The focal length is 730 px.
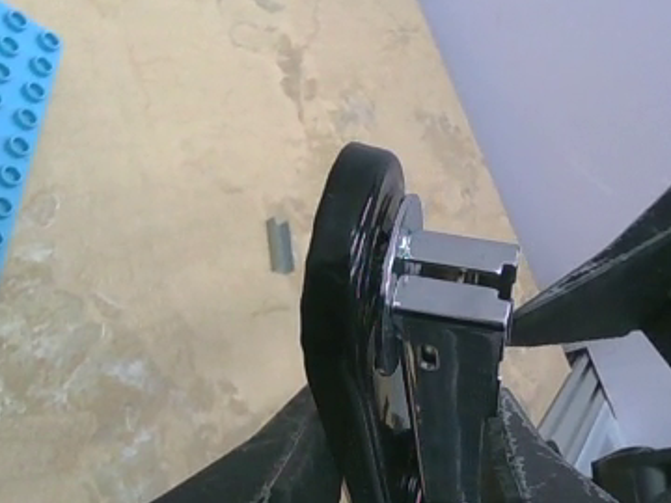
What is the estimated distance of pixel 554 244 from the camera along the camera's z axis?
2.708ft

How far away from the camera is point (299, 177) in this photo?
0.53 meters

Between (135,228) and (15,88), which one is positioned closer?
(15,88)

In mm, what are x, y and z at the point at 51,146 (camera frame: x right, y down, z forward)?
(-138, -52, 386)

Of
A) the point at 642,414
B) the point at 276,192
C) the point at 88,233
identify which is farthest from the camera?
the point at 642,414

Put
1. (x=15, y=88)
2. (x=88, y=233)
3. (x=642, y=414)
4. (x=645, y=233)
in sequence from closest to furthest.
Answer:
(x=645, y=233)
(x=15, y=88)
(x=88, y=233)
(x=642, y=414)

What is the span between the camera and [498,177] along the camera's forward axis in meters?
0.84

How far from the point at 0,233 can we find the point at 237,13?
0.28 m

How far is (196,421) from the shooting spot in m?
0.40

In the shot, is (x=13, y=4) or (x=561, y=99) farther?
(x=561, y=99)

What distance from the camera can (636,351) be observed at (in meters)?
0.82

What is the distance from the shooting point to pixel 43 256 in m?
0.36

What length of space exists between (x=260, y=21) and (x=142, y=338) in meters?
0.28

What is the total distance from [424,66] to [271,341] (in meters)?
0.41

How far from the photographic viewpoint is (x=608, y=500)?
0.267 feet

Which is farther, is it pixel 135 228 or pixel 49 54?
pixel 135 228

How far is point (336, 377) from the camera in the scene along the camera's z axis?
0.11 metres

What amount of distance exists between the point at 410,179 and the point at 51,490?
16.46 inches

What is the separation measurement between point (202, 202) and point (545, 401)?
0.45 metres

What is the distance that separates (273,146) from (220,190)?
0.233 feet

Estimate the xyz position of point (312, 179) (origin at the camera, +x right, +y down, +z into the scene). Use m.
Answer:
(-0.016, -0.052, 0.544)

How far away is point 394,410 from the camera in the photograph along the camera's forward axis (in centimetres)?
12.5

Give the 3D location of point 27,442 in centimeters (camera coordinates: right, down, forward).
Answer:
(-12.9, 8.1, 32.6)
